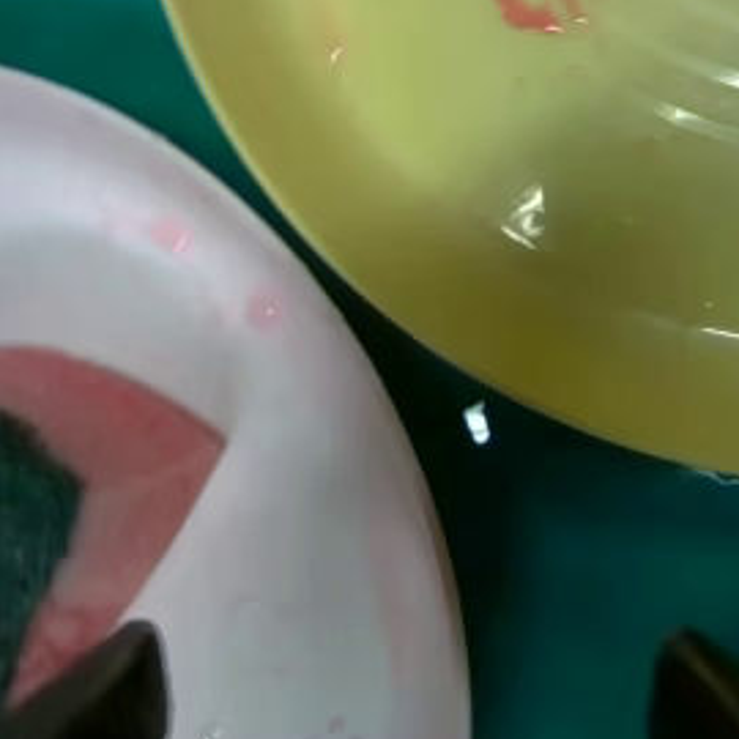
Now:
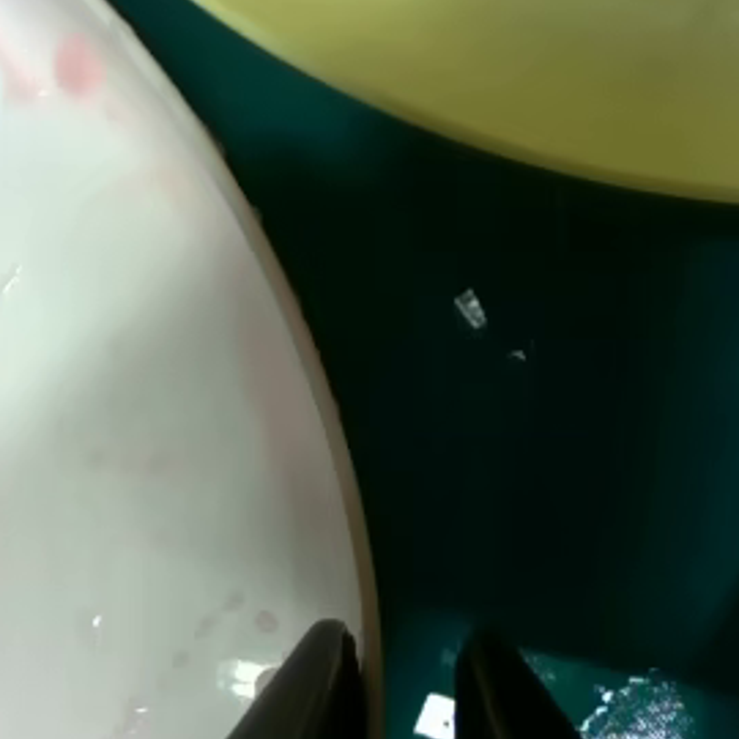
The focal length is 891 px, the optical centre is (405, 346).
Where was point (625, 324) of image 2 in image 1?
[619, 521]
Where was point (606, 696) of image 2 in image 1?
out of view
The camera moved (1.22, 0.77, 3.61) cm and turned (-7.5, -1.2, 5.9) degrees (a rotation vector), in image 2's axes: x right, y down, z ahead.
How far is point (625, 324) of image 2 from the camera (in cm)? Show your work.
Same point in image 1: (619, 521)
Lens distortion: small
With the camera's turn undone = (619, 521) rotated by (7.5, 1.2, -5.9) degrees = (646, 380)
Shift in y = 380 - 324 = 56 px
Pixels from centre = 380 - 346 = 34 px
Depth = (focal length × move down - pixels from centre × move ahead) / shift = (891 × 0.77 - 34 × 3.61) / 56 = (686.07 - 122.74) / 56 = 563.33 / 56 = 10.1 cm
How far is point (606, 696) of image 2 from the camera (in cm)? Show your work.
Same point in image 1: out of view, so can't triangulate
Depth ≈ 10.6 cm
